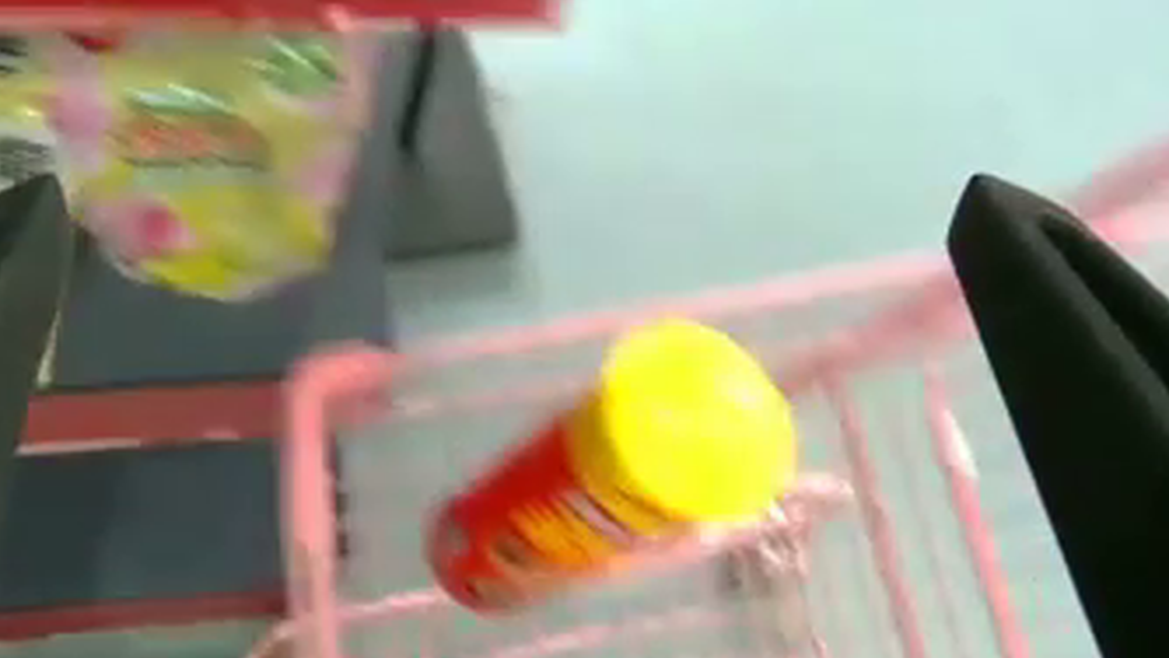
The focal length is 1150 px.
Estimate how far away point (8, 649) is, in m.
1.049
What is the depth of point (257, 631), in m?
1.089
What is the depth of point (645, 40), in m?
1.572
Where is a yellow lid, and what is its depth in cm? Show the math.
Position in the image: (694, 414)
Edges: (698, 327), (698, 519)
Size in pixels = 519 - 327 = 192 px
Physical size ≈ 6.5 cm
Depth = focal length * physical size / size in pixels = 1150 * 6.5 / 192 = 38.9 cm
